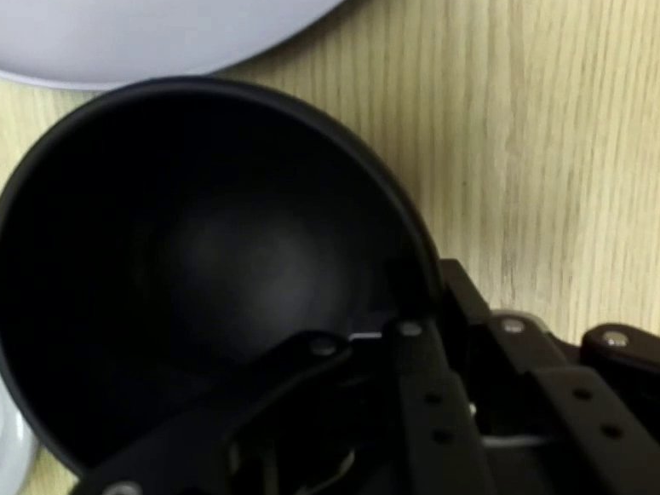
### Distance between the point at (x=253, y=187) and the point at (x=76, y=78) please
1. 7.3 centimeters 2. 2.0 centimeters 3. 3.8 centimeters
1

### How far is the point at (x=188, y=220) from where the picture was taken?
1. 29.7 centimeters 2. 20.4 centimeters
2

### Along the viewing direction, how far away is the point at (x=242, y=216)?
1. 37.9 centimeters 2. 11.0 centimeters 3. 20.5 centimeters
3

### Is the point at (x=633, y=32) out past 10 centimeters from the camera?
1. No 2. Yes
2

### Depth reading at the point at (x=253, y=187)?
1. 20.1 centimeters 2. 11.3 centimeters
1

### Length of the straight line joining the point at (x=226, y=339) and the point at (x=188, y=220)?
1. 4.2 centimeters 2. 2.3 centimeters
1

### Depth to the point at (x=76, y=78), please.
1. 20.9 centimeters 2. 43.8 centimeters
1

